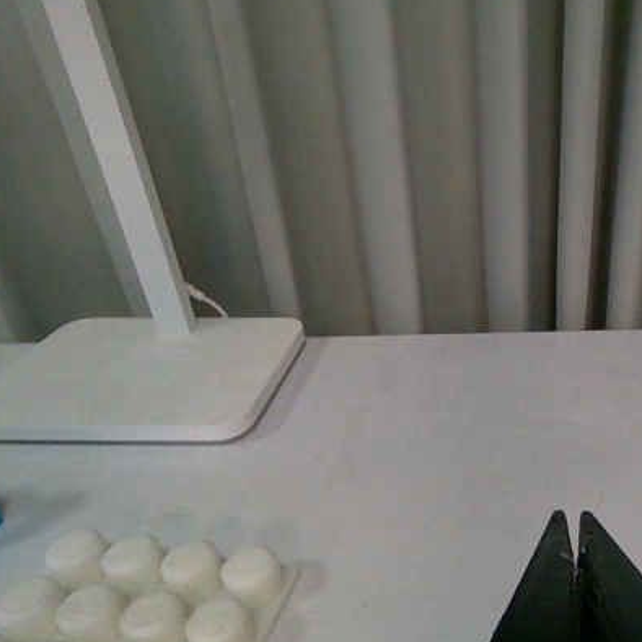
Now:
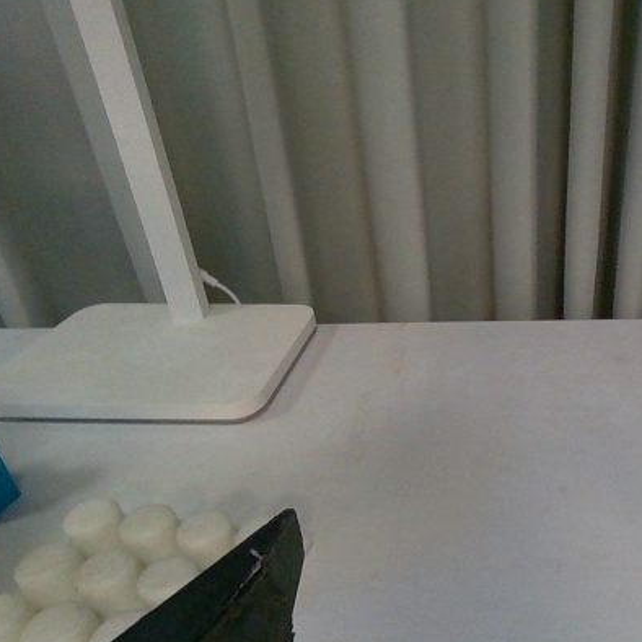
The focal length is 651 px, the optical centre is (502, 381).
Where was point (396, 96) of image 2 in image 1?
[383, 106]
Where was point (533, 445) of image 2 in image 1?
[525, 465]
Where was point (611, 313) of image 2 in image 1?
[605, 321]
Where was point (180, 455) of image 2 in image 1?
[166, 478]
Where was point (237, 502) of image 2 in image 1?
[224, 529]
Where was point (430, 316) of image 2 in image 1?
[421, 326]
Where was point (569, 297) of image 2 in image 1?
[562, 304]
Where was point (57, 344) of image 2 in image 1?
[41, 361]
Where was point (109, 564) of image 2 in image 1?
[92, 600]
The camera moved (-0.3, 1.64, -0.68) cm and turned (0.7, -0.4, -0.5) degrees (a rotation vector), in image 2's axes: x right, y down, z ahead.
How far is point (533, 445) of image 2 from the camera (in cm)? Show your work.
Match in image 1: (525, 465)
Lens distortion: small
Corrected for the turn = (525, 465) rotated by (-0.7, 0.4, 0.5) degrees = (529, 473)
Shift in y = 473 - 445 = 28 px
Pixels from centre = 473 - 381 = 92 px
Depth = (focal length * move down - pixels from centre * move ahead) / shift = (651 * 1.64 - 92 * (-0.68)) / 28 = (1067.64 - (-62.56)) / 28 = 1130.2 / 28 = 40.4 cm
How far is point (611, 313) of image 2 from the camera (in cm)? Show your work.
Match in image 1: (605, 321)
Lens distortion: small
Corrected for the turn = (605, 321) rotated by (-0.7, 0.4, 0.5) degrees = (610, 330)
Shift in y = 330 - 313 = 17 px
Pixels from centre = 330 - 381 = -51 px
Depth = (focal length * move down - pixels from centre * move ahead) / shift = (651 * 1.64 - (-51) * (-0.68)) / 17 = (1067.64 - 34.68) / 17 = 1032.96 / 17 = 60.8 cm
